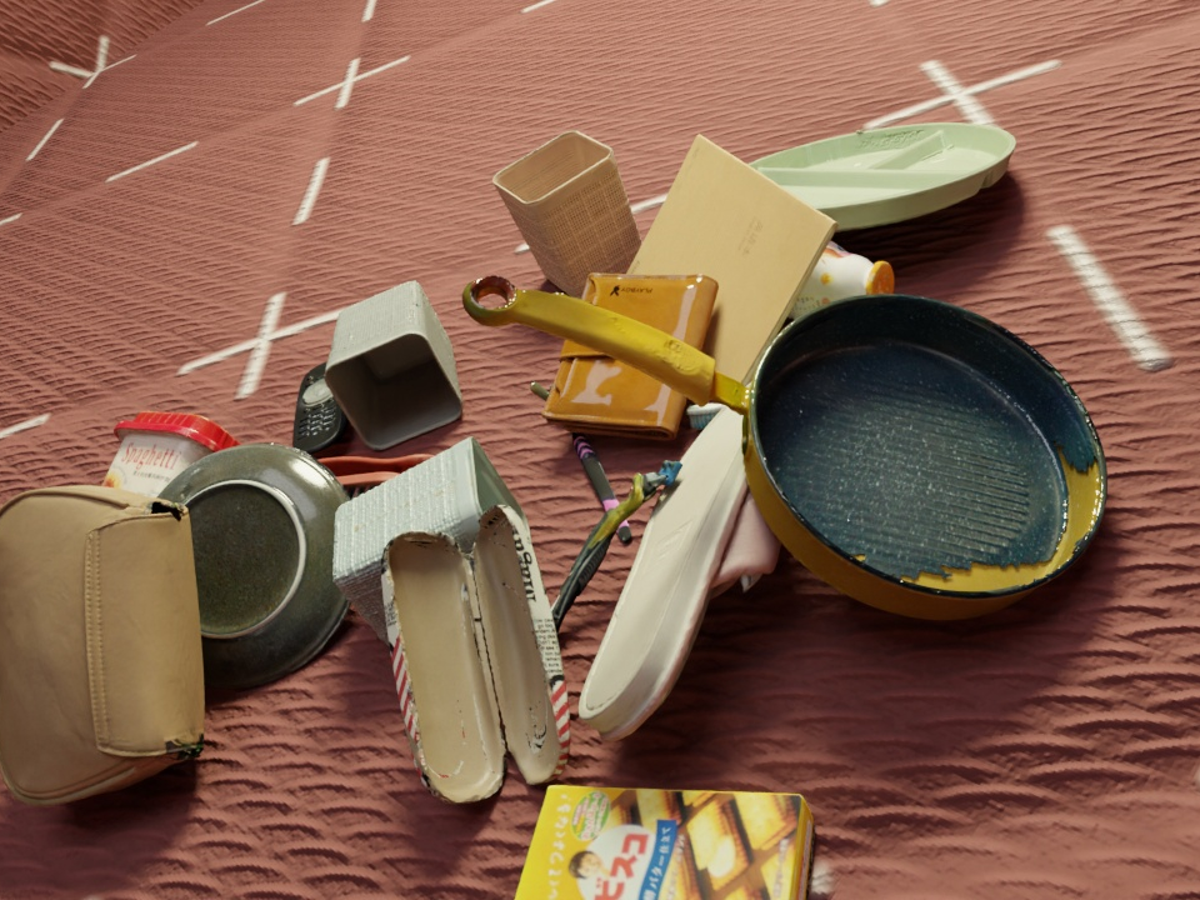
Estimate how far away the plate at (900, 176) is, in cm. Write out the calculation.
Edges: (768, 178), (1014, 137)
Physical size across the line of sight ≈ 19.8 cm
Size in pixels = √((1014 - 768)² + (178 - 137)²) = 249 px
Focal length ≈ 1150 px
Depth = focal length · physical size / size in pixels = 1150 · 19.8 / 249 = 91.4 cm
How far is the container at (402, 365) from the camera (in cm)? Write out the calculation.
Edges: (360, 301), (417, 436)
Physical size across the line of sight ≈ 12.4 cm
Size in pixels = √((417 - 360)² + (436 - 301)²) = 147 px
Depth = focal length · physical size / size in pixels = 1150 · 12.4 / 147 = 97.0 cm
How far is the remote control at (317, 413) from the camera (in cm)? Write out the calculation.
Edges: (320, 362), (320, 451)
Physical size across the line of sight ≈ 7.8 cm
Size in pixels = 451 - 362 = 89 px
Depth = focal length · physical size / size in pixels = 1150 · 7.8 / 89 = 100.8 cm
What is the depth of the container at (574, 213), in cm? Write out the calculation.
Edges: (548, 141), (621, 273)
Physical size across the line of sight ≈ 13.2 cm
Size in pixels = √((621 - 548)² + (273 - 141)²) = 151 px
Depth = focal length · physical size / size in pixels = 1150 · 13.2 / 151 = 100.5 cm
